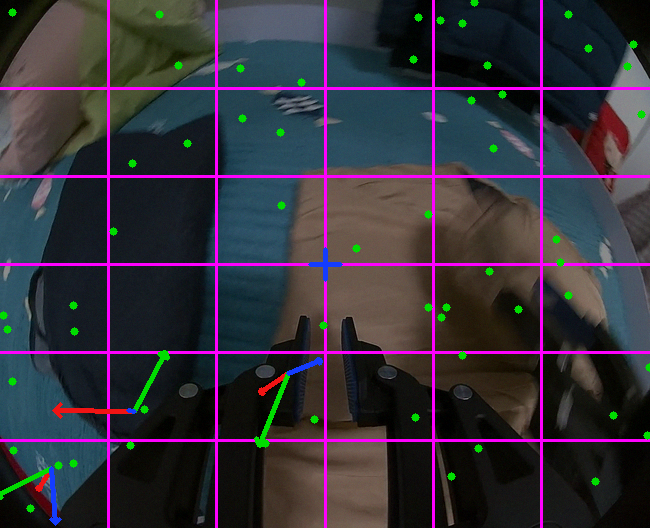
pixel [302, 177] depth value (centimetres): 23
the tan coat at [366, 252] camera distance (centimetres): 20
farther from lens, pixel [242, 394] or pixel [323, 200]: pixel [323, 200]
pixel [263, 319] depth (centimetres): 19
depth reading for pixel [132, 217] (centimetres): 17
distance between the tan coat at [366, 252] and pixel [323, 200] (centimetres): 6
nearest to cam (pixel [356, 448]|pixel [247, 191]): pixel [356, 448]
